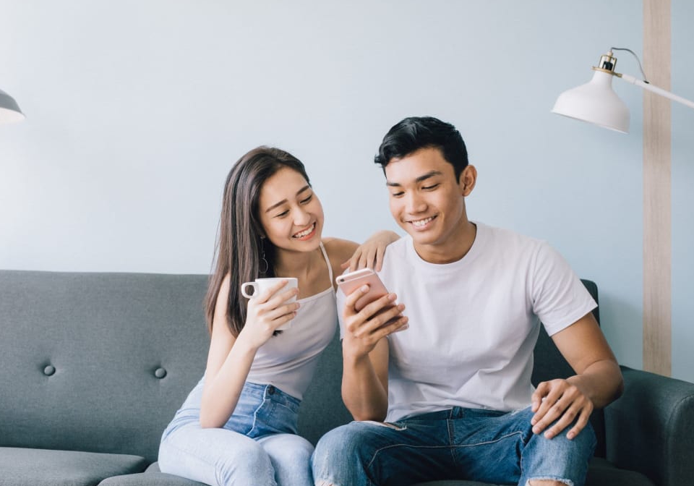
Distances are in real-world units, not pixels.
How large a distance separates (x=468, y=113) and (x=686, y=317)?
100cm

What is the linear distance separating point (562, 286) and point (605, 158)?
833 millimetres

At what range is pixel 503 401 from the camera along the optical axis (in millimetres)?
1640

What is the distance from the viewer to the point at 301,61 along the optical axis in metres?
2.36

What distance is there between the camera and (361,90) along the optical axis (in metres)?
2.35

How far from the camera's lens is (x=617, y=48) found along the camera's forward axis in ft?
6.88

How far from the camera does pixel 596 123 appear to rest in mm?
1944

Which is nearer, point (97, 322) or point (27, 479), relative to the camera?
point (27, 479)

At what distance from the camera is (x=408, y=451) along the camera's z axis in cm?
152

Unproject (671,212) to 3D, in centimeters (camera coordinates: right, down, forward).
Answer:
(108, -10, 228)

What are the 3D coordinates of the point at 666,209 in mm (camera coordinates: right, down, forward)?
(1066, -112, 2280)

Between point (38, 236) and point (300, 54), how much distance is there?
114cm

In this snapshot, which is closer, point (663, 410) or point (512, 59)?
point (663, 410)

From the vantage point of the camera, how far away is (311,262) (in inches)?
72.4

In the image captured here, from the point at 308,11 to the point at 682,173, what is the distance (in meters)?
1.37

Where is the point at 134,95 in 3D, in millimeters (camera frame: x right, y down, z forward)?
(-756, -525, 2414)

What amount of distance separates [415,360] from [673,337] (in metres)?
1.11

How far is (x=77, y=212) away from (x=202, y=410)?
1.14 m

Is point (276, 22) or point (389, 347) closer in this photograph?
point (389, 347)

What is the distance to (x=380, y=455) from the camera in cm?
147

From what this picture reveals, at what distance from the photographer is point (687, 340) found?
7.50ft
